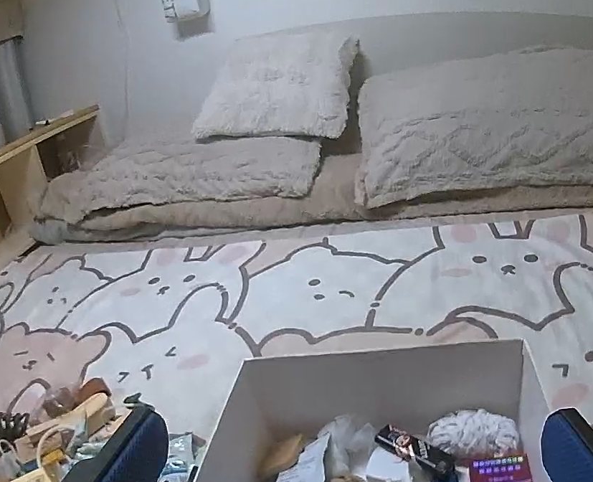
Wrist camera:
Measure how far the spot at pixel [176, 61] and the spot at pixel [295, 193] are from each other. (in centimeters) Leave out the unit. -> 71.6
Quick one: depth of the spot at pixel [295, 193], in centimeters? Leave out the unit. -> 94.0
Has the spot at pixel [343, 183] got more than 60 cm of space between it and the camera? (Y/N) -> Y
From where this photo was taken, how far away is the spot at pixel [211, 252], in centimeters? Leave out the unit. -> 90.5
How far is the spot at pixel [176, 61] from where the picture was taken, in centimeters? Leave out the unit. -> 130.7
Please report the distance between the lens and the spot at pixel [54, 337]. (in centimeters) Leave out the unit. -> 74.0
